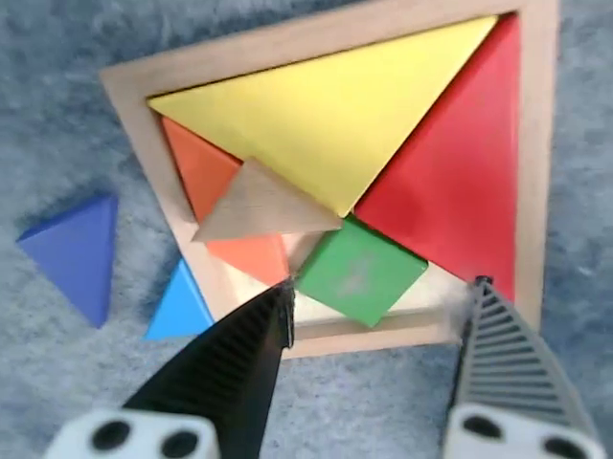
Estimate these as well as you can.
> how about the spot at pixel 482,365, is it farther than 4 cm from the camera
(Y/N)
Y
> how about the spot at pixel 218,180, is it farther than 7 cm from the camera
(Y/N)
Y
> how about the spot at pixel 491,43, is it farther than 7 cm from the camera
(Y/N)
Y
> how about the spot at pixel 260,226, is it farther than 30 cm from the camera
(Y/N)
N
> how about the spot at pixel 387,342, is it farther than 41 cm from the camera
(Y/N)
N
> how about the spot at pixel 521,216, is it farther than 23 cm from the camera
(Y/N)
N
